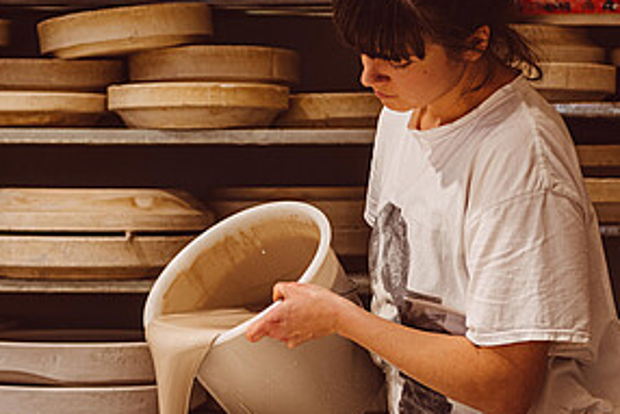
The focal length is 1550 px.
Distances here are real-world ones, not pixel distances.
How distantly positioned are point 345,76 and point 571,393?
178 centimetres

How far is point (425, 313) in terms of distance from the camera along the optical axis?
1954mm

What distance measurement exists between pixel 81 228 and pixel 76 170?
62 cm

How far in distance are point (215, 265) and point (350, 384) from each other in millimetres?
287

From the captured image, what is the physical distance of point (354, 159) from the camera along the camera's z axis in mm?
3583

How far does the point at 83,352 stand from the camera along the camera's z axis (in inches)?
118

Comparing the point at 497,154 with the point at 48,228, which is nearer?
the point at 497,154

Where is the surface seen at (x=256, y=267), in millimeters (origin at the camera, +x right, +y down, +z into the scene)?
(-77, 88, 2234)

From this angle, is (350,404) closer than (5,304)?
Yes

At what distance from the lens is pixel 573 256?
70.6 inches

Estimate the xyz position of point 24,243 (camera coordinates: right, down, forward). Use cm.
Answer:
(-56, 7, 304)

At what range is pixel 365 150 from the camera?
3.56m

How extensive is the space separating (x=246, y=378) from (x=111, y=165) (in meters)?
1.72

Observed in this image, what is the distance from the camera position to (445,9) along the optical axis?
5.98 feet

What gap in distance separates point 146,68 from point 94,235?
35cm

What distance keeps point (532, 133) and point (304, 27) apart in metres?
1.82

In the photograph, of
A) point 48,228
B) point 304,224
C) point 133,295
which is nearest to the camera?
point 304,224

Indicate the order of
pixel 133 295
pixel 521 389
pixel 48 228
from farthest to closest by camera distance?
1. pixel 133 295
2. pixel 48 228
3. pixel 521 389

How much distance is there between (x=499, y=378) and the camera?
5.89ft

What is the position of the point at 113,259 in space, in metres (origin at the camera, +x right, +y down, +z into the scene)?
(-0.38, 0.10, 3.04)

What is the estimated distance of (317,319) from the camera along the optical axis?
6.07ft

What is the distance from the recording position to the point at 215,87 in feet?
9.87

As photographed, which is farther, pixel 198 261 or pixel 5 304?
pixel 5 304
